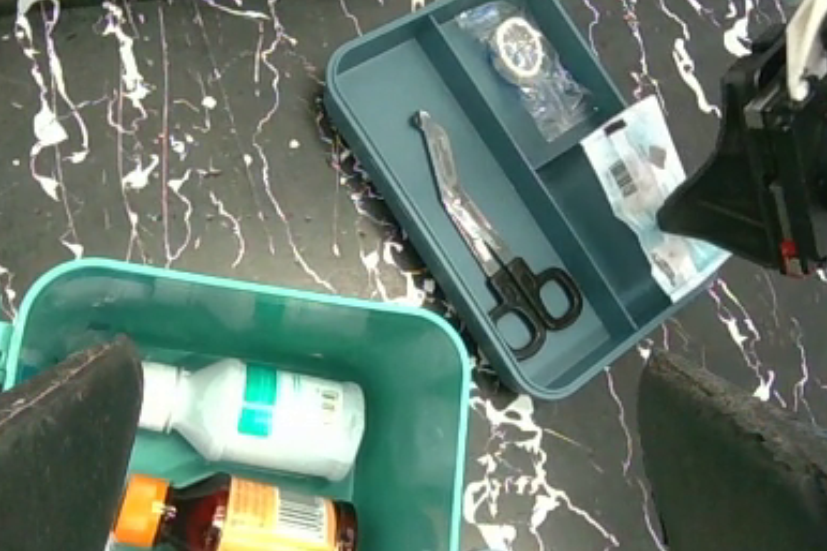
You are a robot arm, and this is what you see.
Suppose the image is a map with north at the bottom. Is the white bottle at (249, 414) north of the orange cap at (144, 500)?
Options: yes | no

no

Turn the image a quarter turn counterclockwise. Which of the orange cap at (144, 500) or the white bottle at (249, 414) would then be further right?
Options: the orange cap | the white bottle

the orange cap

